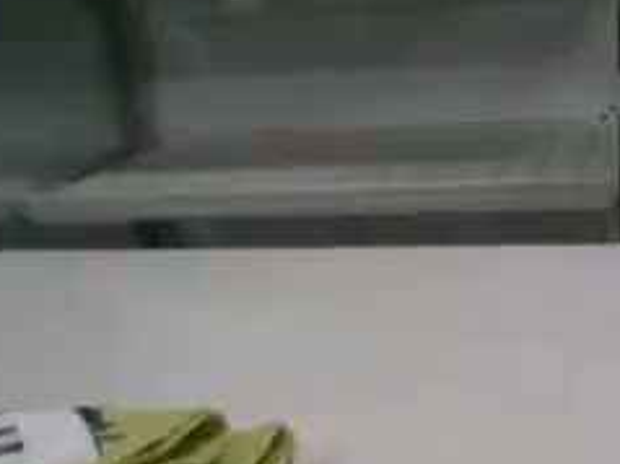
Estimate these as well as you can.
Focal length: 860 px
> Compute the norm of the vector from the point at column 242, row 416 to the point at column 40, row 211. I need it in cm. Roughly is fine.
It comes to 104 cm.
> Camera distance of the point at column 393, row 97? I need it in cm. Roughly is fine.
The camera is 155 cm from the point at column 393, row 97.
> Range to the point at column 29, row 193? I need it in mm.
Its depth is about 1456 mm.
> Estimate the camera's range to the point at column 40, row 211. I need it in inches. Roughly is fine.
It's 57 in away.
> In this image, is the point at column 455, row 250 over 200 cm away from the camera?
no
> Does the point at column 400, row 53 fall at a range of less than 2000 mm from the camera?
yes
